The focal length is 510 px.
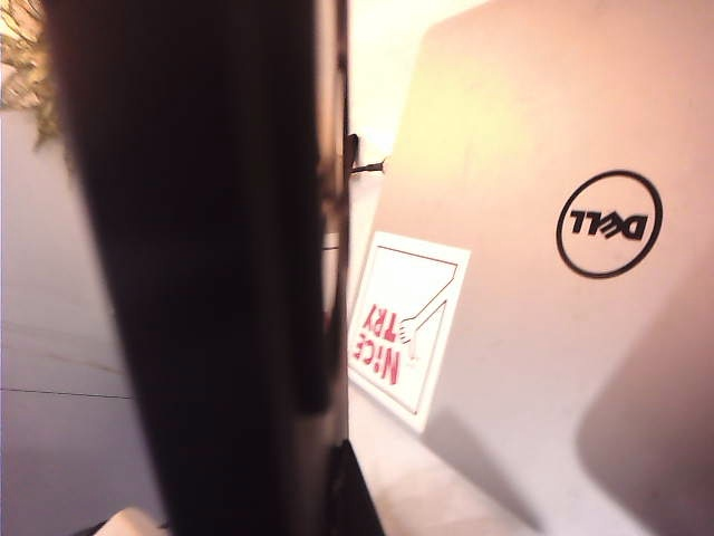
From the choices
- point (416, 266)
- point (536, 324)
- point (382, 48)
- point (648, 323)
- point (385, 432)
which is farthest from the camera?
point (382, 48)

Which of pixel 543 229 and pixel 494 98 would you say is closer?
pixel 543 229

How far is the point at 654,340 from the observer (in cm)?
16.1

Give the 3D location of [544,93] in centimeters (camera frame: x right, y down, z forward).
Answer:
(7.9, -7.6, 22.3)

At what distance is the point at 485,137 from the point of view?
0.249m

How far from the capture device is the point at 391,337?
0.281 meters

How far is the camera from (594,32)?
0.207 meters

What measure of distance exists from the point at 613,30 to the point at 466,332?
13.6 centimetres

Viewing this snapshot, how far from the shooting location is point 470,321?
232 mm

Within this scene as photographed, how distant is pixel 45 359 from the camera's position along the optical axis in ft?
3.282

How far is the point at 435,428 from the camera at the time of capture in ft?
0.779

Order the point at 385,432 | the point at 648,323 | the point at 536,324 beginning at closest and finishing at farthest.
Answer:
1. the point at 648,323
2. the point at 536,324
3. the point at 385,432

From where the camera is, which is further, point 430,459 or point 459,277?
point 430,459

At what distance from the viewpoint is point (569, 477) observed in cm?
17.6

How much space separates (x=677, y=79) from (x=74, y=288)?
108.7 cm

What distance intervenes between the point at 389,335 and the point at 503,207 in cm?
9.8

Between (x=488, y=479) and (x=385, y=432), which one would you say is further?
(x=385, y=432)

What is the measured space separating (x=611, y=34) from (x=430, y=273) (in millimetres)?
130

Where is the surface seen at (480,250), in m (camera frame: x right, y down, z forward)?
(0.054, -0.007, 0.235)

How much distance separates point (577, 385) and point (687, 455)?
40mm

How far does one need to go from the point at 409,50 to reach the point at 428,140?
0.391 feet

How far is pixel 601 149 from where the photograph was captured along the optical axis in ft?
0.629

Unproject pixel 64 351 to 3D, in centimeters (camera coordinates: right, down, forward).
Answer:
(-59.5, 16.9, 101.4)
